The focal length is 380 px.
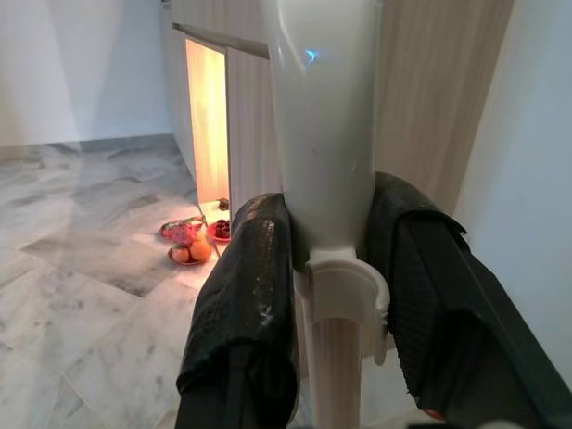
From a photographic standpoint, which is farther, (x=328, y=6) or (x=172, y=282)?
(x=172, y=282)

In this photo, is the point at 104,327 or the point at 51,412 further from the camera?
the point at 104,327

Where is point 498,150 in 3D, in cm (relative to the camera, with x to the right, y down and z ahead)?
(45.9, -13.9, 80.8)

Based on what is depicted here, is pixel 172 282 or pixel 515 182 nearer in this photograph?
pixel 515 182

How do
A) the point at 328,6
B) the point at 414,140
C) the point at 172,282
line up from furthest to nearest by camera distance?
the point at 172,282 → the point at 414,140 → the point at 328,6

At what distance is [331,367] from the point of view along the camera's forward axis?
10.3 cm

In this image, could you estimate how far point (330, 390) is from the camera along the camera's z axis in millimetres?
112

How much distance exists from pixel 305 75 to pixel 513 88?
879 millimetres

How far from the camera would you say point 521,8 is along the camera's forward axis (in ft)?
2.428

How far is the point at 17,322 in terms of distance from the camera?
1161 millimetres

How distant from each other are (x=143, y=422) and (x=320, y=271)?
100.9 centimetres

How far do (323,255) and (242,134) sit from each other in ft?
2.913

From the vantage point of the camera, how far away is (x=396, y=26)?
62.3cm

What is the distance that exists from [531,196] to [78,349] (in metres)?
1.206

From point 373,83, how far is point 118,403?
1.083m

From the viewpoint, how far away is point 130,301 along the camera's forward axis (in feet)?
4.116

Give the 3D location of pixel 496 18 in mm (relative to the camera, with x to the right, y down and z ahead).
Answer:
(396, -370, 700)

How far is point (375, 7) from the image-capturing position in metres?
0.068

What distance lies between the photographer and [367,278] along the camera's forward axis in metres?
0.073

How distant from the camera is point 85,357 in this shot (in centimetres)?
105.4

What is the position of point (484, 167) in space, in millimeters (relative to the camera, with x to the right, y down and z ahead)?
(443, -106, 835)

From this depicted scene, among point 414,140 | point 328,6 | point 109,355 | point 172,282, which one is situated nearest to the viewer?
point 328,6
